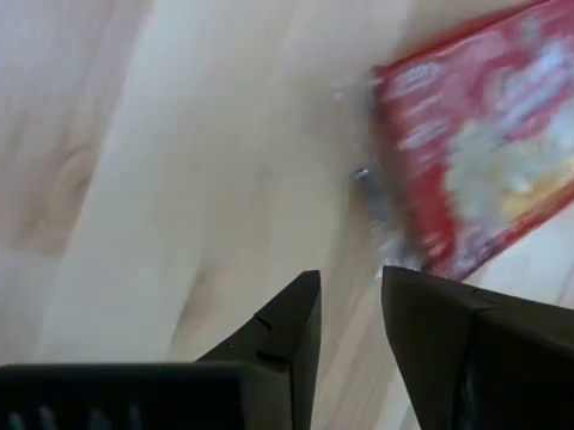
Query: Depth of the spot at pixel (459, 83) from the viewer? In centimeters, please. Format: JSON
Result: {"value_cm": 16.2}
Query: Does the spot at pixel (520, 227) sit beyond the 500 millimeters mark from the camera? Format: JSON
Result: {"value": false}
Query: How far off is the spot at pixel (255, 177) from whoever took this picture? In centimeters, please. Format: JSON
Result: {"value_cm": 14.4}
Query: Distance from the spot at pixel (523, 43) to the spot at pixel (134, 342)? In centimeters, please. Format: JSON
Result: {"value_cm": 20.5}
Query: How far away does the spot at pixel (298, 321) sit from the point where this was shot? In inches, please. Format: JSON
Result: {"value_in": 2.9}
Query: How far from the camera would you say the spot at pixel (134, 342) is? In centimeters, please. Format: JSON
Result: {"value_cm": 14.2}
